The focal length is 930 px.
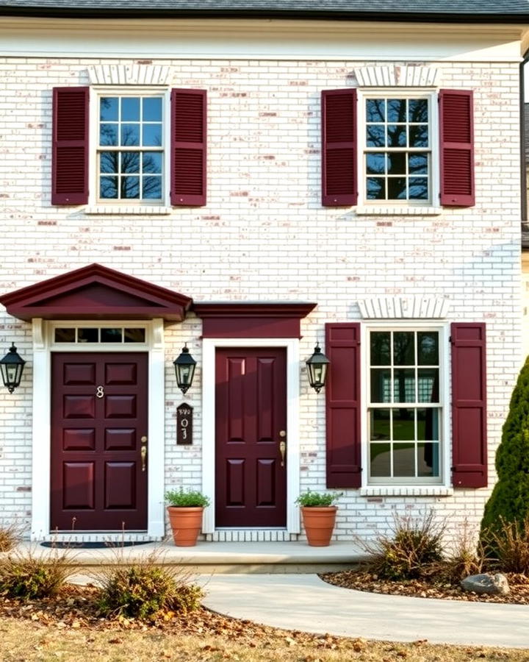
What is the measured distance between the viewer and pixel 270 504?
415 inches

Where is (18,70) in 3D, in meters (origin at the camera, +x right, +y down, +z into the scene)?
(-2.83, -2.99, 10.70)

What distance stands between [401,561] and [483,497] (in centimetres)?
234

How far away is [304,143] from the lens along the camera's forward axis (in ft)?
35.3

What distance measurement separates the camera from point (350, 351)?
34.8 ft

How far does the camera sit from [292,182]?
1073 centimetres

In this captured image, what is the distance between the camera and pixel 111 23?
1059cm

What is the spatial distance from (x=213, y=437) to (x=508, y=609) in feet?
13.2

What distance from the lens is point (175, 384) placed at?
1054 centimetres

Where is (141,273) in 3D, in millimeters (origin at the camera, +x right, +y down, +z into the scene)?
(-1400, -648, 10578)

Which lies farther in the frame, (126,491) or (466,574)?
(126,491)

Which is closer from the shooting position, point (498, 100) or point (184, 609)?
point (184, 609)

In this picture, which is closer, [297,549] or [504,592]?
[504,592]

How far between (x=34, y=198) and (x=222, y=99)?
2.44 meters

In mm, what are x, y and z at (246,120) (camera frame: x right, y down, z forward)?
(-208, -2425, 10750)

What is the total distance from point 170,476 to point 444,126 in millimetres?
5081

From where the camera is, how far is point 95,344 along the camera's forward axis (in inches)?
418

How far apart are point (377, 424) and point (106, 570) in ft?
11.7

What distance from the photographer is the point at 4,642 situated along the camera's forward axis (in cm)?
646

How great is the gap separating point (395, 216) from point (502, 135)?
159cm

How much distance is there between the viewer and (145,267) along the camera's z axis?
10.6 metres
